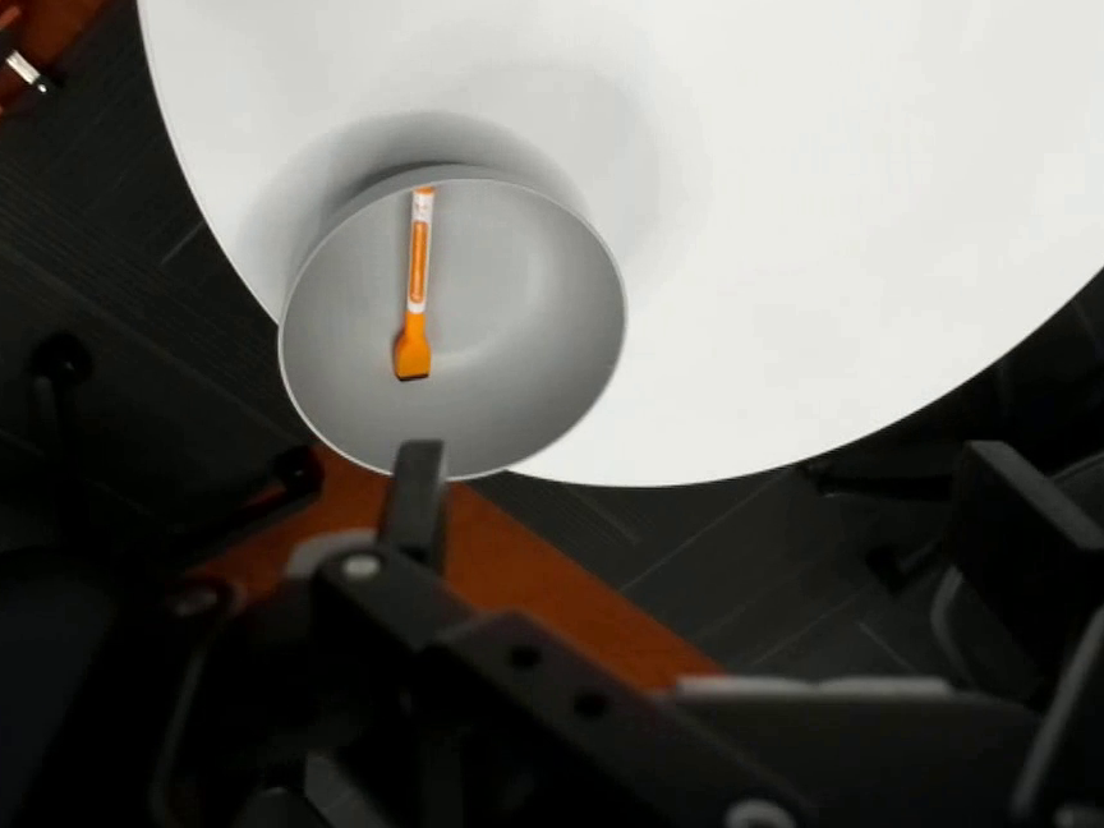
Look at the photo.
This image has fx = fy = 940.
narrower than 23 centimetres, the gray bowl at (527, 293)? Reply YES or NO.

YES

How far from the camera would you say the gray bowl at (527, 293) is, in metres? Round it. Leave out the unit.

0.52

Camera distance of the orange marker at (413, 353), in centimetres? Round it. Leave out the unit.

50

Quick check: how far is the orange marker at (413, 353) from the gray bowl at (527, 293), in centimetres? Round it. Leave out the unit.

7

